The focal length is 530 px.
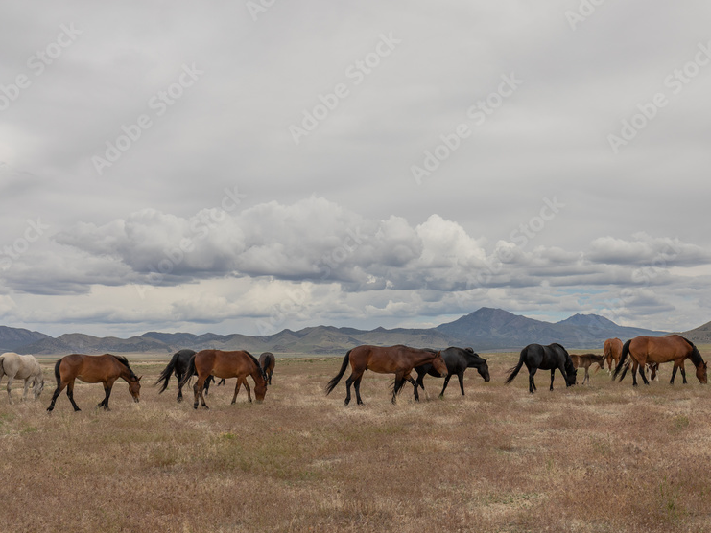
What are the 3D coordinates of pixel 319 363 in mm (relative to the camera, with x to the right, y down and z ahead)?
(-5105, 14267, 77479)

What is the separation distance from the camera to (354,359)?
23.3 meters

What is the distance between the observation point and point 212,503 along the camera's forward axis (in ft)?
30.8

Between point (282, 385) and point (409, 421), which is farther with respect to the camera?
point (282, 385)

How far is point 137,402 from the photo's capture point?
79.2 feet

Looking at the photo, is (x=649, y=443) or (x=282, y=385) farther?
(x=282, y=385)

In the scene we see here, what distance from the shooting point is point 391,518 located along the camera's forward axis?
8524mm

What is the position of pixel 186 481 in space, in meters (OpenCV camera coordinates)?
(-3.34, 4.33, 10.84)

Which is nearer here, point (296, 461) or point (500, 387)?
point (296, 461)

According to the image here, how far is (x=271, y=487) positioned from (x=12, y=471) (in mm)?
5829

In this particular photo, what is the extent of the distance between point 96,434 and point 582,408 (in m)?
16.4

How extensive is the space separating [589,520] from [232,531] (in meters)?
5.59

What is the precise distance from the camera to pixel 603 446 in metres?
12.7

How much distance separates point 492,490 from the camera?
9.74m

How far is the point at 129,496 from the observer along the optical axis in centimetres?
999

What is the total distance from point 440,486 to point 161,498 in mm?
5140

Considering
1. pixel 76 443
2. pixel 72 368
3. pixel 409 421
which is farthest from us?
pixel 72 368

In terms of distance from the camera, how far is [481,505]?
9042mm

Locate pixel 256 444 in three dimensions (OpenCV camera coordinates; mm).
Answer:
(-2581, 4743, 14240)

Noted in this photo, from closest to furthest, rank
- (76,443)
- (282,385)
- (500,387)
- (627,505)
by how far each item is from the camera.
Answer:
(627,505) → (76,443) → (500,387) → (282,385)

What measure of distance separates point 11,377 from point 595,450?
25214 mm

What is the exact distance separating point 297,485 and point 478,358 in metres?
17.6

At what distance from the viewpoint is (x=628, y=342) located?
26556 millimetres
